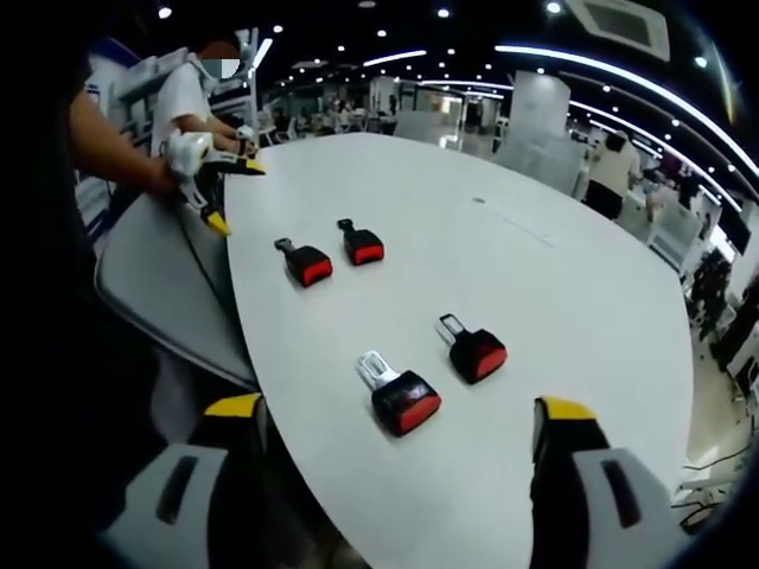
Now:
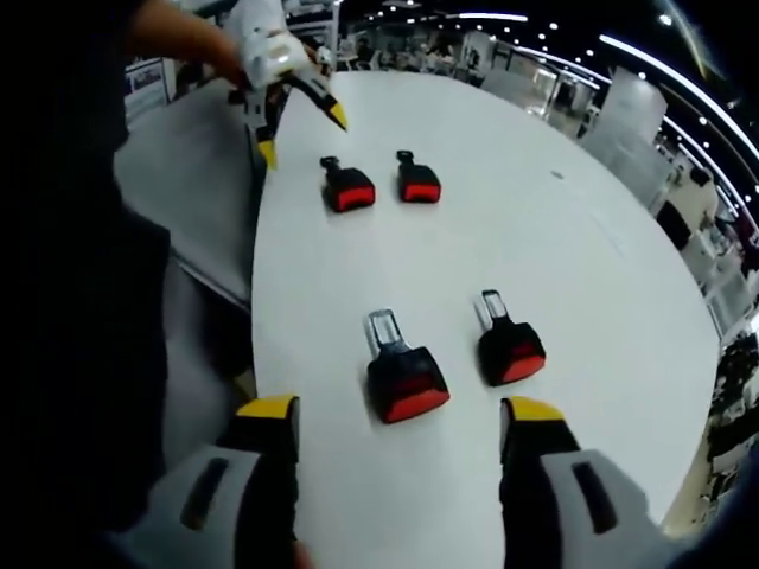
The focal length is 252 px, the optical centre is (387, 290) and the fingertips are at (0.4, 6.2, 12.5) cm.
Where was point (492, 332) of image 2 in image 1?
[457, 345]
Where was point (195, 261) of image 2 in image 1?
[187, 345]
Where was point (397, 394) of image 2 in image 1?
[401, 412]
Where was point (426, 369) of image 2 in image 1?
[418, 386]
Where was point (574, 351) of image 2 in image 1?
[532, 339]
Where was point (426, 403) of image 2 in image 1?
[425, 412]
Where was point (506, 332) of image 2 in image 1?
[468, 342]
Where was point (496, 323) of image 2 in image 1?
[458, 337]
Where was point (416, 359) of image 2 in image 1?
[407, 381]
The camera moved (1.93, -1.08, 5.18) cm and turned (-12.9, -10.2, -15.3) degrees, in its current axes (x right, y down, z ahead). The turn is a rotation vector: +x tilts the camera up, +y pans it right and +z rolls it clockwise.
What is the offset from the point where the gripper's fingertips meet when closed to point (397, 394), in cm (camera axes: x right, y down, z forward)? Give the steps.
In image 1: (401, 412)
Lens distortion: too large to triangulate
Depth ≈ 15.4 cm
Right of the camera ≈ 0.7 cm
Down from the camera ≈ 6.7 cm
Offset = (right, down, depth) - fingertips = (0.7, 6.7, 15.4) - (0.4, 6.2, 12.5) = (0.3, 0.5, 2.9) cm
If I closed now, would that point be between the fingertips? no
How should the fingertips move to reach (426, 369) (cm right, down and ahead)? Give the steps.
In image 1: (418, 386)
Lens distortion: too large to triangulate
Depth ≈ 16.6 cm
Right of the camera ≈ 2.7 cm
Down from the camera ≈ 5.4 cm
Offset = (right, down, depth) - fingertips = (2.7, 5.4, 16.6) - (0.4, 6.2, 12.5) = (2.3, -0.8, 4.1) cm
If I closed now, would that point be between the fingertips? no
